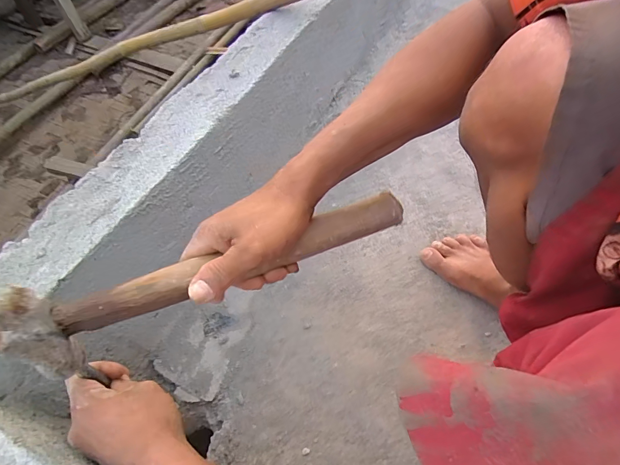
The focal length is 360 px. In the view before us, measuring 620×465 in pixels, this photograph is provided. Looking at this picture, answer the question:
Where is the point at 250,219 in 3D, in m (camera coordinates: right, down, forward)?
(-0.044, -0.010, 0.265)

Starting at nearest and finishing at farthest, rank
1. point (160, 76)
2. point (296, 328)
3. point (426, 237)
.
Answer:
point (296, 328), point (426, 237), point (160, 76)

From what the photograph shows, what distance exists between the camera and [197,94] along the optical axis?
0.477 metres

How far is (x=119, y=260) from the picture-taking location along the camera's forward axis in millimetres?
381

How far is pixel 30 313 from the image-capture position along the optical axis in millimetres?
207

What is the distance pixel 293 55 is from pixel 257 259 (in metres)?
0.424

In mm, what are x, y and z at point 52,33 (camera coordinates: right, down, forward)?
(-1272, -980, 1771)

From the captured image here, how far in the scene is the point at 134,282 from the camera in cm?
25.3

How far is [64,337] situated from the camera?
9.16 inches

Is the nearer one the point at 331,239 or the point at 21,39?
the point at 331,239

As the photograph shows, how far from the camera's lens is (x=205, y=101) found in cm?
47.1

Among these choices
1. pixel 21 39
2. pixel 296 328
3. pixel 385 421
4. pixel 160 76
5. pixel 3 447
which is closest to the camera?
pixel 3 447

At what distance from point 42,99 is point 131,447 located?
72.96 inches

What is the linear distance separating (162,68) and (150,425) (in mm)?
1622

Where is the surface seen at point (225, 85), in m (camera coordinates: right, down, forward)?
(-0.115, -0.199, 0.488)

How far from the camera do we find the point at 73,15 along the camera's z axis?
1.831 m

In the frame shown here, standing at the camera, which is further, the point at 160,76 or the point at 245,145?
the point at 160,76

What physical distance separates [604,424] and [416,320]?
445 mm

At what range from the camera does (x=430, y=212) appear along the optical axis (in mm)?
636

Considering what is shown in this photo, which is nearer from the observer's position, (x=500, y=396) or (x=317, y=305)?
(x=500, y=396)

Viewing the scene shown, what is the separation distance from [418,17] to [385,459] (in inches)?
42.75

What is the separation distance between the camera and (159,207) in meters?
0.407
